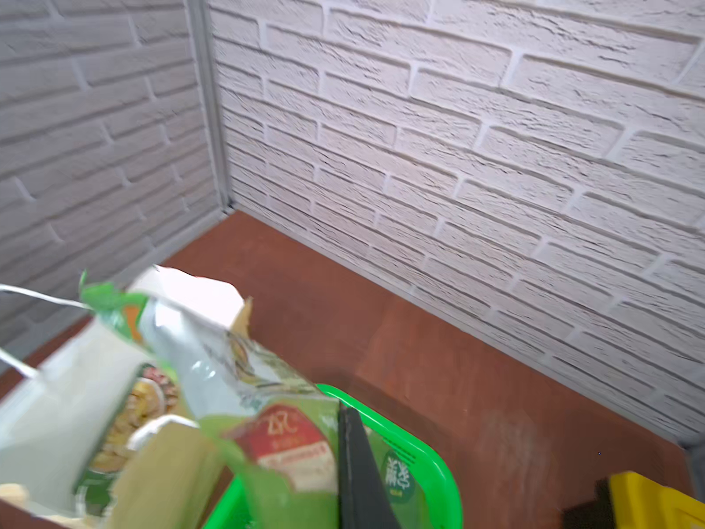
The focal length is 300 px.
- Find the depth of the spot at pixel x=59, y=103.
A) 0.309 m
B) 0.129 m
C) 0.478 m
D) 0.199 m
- C
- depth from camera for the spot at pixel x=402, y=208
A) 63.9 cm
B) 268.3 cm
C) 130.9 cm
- A
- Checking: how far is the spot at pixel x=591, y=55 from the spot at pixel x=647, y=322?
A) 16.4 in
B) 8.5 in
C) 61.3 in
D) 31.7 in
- A
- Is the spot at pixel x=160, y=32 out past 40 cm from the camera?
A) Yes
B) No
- A
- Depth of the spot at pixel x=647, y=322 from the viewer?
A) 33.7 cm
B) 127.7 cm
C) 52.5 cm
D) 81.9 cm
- C
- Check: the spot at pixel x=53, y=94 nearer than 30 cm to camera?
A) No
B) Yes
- A
